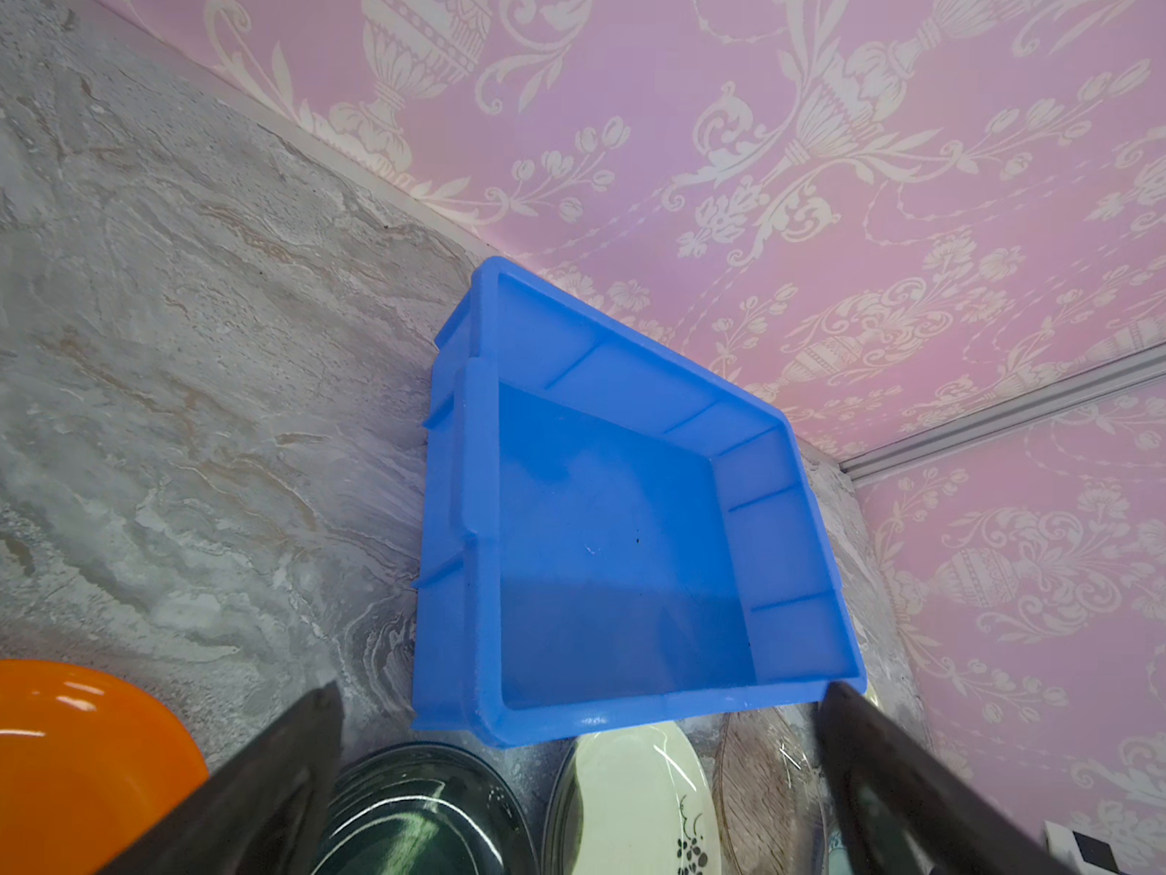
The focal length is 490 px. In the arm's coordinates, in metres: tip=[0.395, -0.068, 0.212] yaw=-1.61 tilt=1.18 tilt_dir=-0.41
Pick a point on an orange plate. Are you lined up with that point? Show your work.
Orange plate: pixel (38, 760)
Where the gripper would land if lowered straight down: (289, 742)
Error right in the image: about -0.081 m
Error up in the image: about -0.007 m
Image right, in the arm's axes = (cos(yaw), sin(yaw)) = (cos(-1.61), sin(-1.61)) = (-0.039, -0.999)
Image up, in the arm's axes = (-sin(yaw), cos(yaw)) = (0.999, -0.039)
Move = error right * image right + error up * image up = -0.081 * (-0.039, -0.999) + (-0.007) * (0.999, -0.039) = (-0.004, 0.081) m
Goal = tip + move = (0.395, -0.068) + (-0.004, 0.081) = (0.391, 0.013) m
Distance to move = sqrt((-0.004)^2 + 0.081^2) = 0.081 m
Lined up (within 0.02 m)? 0.081 >= 0.02, so no
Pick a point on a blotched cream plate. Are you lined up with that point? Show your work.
Blotched cream plate: pixel (631, 818)
Where the gripper would land if lowered straight down: (289, 742)
Error right in the image: about 0.215 m
Error up in the image: about -0.036 m
Image right, in the arm's axes = (cos(yaw), sin(yaw)) = (cos(-1.61), sin(-1.61)) = (-0.039, -0.999)
Image up, in the arm's axes = (-sin(yaw), cos(yaw)) = (0.999, -0.039)
Move = error right * image right + error up * image up = 0.215 * (-0.039, -0.999) + (-0.036) * (0.999, -0.039) = (-0.044, -0.213) m
Goal = tip + move = (0.395, -0.068) + (-0.044, -0.213) = (0.351, -0.281) m
Distance to move = sqrt((-0.044)^2 + (-0.213)^2) = 0.217 m
Lined up (within 0.02 m)? 0.217 >= 0.02, so no
